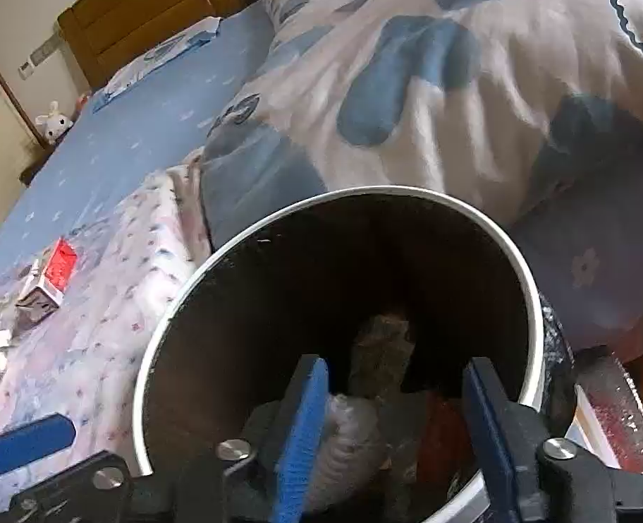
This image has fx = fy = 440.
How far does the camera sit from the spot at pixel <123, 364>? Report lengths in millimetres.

approximately 261 millimetres

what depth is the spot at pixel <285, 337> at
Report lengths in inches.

approximately 10.9 inches

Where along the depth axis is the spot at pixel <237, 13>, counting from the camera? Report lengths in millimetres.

approximately 1841 millimetres

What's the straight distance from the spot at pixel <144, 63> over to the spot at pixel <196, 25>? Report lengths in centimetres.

approximately 32.4 centimetres

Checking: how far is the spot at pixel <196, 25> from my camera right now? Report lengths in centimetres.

approximately 187.3 centimetres

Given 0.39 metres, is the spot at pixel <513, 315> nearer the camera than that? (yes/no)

yes

